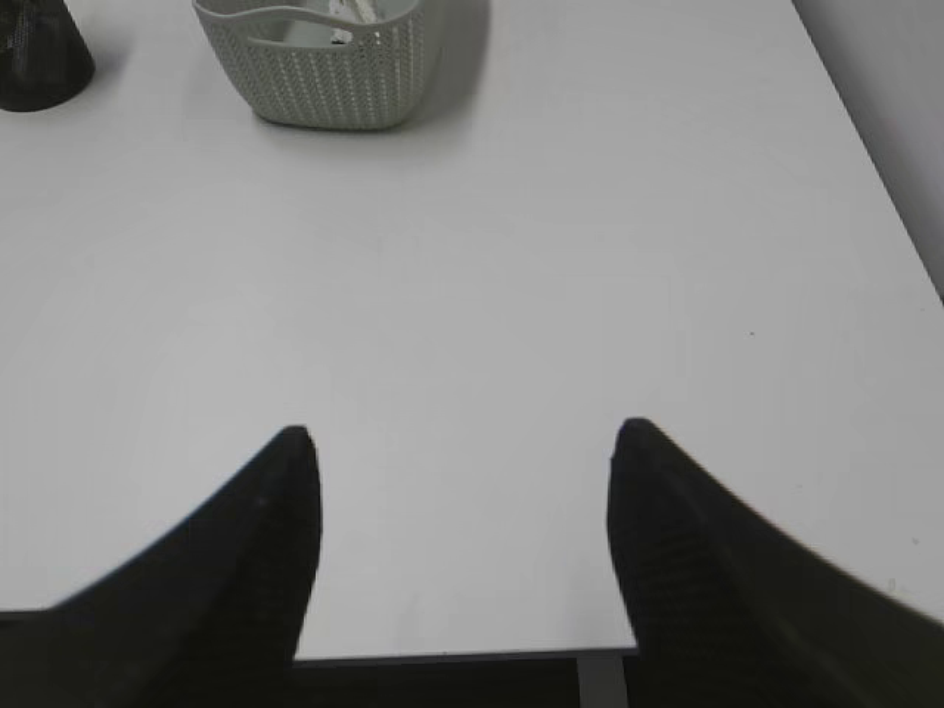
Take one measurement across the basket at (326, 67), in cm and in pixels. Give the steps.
Real span ≈ 13.6 cm
Edge pixels: (221, 65), (435, 65)
Span in the image = 435 - 221 = 214 px
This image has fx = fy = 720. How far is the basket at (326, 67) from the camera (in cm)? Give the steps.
Distance = focal length * real span / span in the image = 720 * 13.6 / 214 = 45.8 cm
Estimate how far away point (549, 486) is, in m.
0.348
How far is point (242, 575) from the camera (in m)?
0.083
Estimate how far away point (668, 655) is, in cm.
9.4
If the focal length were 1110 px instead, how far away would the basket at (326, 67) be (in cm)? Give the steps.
Distance = focal length * real span / span in the image = 1110 * 13.6 / 214 = 70.5 cm
